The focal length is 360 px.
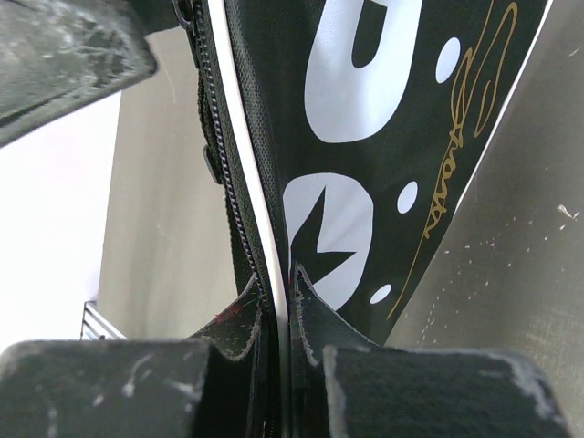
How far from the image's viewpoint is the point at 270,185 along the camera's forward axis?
100 mm

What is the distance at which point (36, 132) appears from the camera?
26.91 inches

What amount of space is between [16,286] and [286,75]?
83.1 cm

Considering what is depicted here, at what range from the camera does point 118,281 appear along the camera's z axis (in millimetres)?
703

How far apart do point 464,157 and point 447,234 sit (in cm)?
6.9

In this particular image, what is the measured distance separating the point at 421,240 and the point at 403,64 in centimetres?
12.3

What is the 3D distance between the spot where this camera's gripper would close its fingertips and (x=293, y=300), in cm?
4.6

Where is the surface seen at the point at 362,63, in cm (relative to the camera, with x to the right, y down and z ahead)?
(2.7, -6.0, 13.4)

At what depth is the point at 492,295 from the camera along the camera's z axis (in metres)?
0.26

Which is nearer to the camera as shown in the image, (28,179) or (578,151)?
(578,151)

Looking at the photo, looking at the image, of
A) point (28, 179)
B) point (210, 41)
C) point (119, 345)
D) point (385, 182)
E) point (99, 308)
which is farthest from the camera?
point (99, 308)

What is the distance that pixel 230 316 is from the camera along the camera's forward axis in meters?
0.09

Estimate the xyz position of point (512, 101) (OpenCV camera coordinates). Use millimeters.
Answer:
(160, -88, 257)

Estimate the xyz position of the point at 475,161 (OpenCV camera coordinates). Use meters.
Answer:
(0.134, -0.045, 0.259)

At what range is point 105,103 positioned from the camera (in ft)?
2.50

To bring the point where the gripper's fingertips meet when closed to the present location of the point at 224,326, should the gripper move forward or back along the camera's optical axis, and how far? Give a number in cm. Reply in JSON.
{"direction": "back", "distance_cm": 6.4}

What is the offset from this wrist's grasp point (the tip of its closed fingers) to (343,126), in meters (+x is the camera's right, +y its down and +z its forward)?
(0.024, -0.057, -0.010)

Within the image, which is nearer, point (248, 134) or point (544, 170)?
point (248, 134)

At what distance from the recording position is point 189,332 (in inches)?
20.57

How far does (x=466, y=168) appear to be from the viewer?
0.25 meters

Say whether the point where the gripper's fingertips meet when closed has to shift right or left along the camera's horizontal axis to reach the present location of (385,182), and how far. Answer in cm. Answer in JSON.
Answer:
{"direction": "right", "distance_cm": 4.9}

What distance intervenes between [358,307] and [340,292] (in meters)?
0.03

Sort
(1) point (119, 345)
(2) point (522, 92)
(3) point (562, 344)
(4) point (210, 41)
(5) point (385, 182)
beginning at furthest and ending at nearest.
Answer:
(2) point (522, 92) → (3) point (562, 344) → (5) point (385, 182) → (4) point (210, 41) → (1) point (119, 345)

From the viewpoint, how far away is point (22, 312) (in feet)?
2.37

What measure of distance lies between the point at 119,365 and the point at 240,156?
7.0cm

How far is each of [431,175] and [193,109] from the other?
43.7 centimetres

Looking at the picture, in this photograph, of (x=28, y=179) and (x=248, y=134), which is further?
(x=28, y=179)
